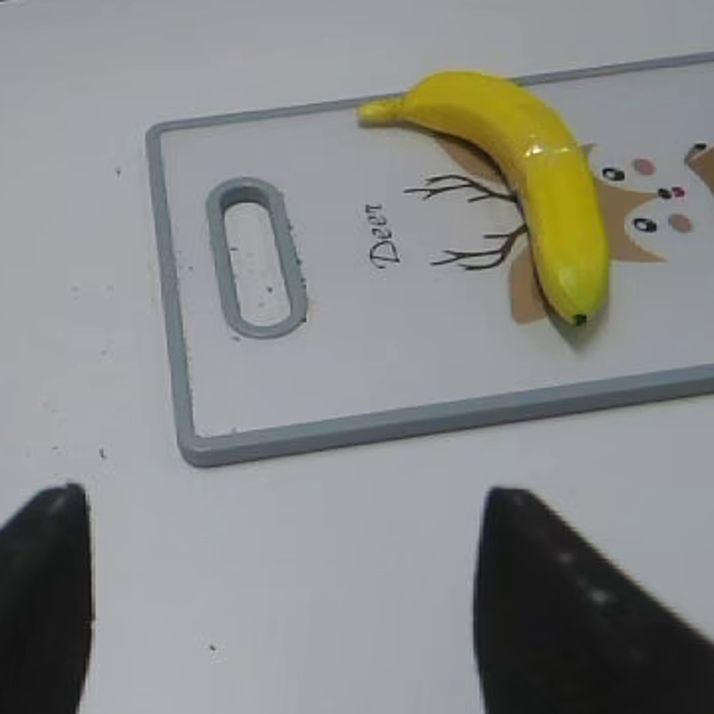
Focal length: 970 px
Of the banana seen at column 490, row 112 and the board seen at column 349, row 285, which is nearer to your fingertips? Reply in plain English. -> That would be the board.
